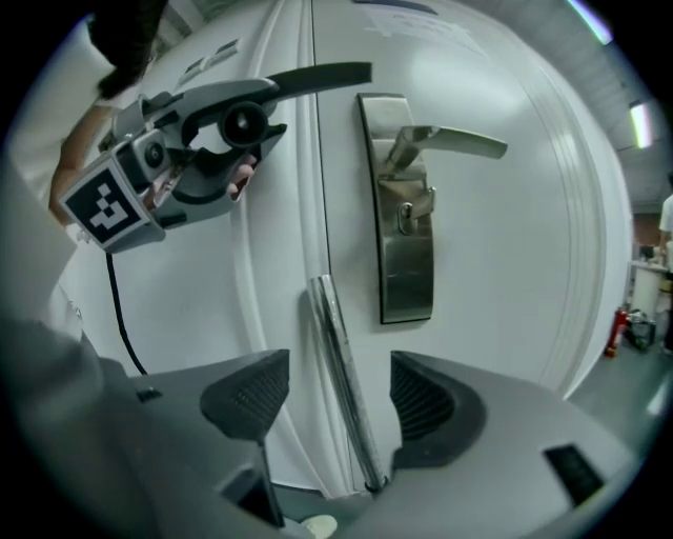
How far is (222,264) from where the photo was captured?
0.204 metres

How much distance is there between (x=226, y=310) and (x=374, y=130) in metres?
0.326

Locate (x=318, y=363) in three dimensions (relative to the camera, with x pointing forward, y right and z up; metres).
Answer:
(0.200, -0.026, -0.130)

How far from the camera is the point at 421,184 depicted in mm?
164

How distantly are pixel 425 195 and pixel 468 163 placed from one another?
0.101 m

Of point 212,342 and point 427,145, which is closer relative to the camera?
point 427,145

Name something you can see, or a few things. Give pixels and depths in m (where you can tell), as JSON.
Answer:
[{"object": "chrome wand", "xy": [339, 358], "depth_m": 0.155}, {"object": "nozzle", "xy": [314, 76]}, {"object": "metal handle plate", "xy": [405, 212], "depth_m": 0.169}]

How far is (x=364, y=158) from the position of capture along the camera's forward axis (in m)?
0.175

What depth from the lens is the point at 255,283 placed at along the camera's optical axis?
17.4 cm

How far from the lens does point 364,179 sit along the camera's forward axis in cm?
17.8

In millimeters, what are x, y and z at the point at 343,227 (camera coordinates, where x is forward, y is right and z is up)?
(187, 8, 50)

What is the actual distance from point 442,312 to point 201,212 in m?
0.287

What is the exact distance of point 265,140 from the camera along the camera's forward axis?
4.58 inches

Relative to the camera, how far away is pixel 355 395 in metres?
0.153

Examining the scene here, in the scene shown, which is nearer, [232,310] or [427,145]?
[427,145]

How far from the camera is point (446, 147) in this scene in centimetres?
11.5

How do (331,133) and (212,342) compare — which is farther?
(212,342)

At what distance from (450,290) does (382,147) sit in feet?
0.661
